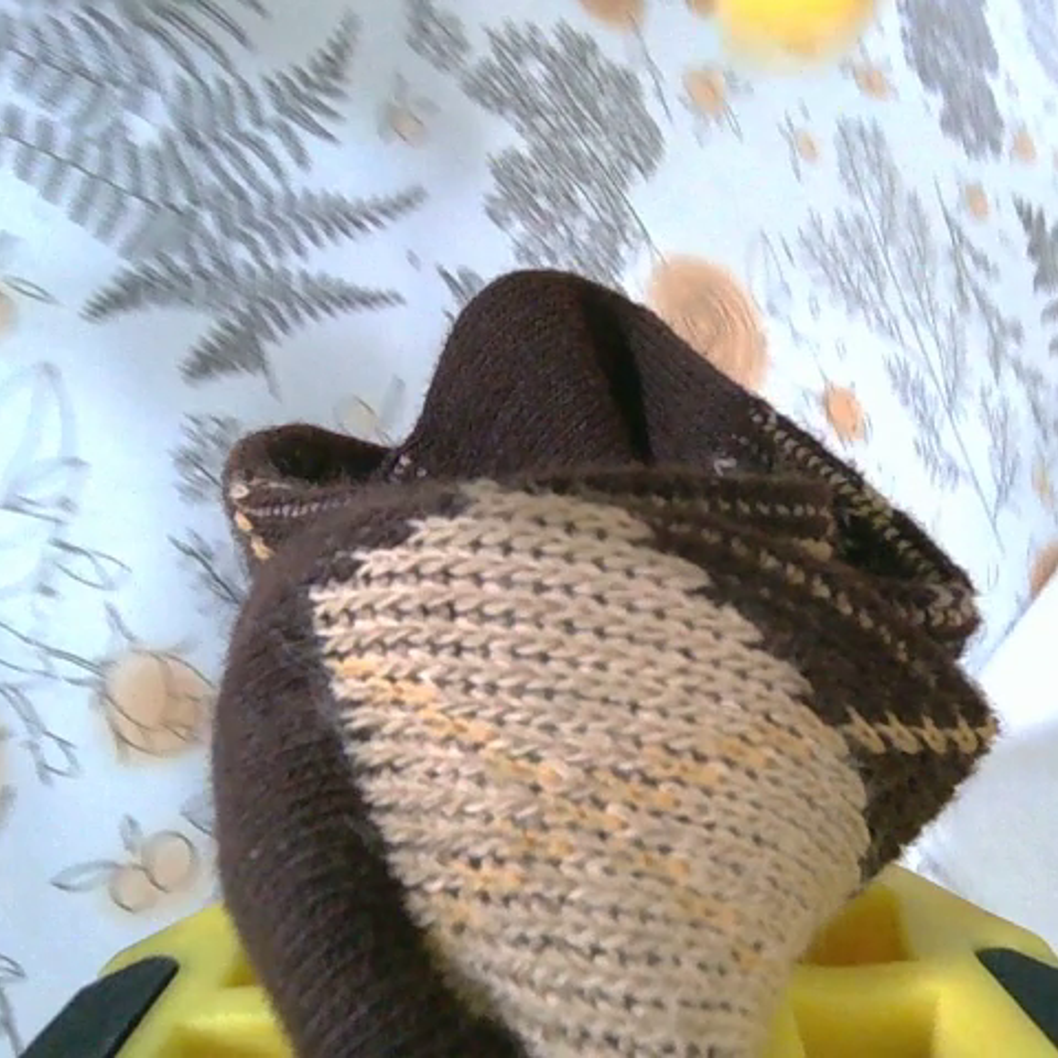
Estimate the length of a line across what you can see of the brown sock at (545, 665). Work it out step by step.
Actual size ~ 4.7 cm
Edges: (228, 665), (957, 665)
Size in the image = 957 - 228 = 729 px
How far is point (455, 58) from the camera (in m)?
0.208
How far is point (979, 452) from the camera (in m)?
0.289
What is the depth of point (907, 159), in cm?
30.5
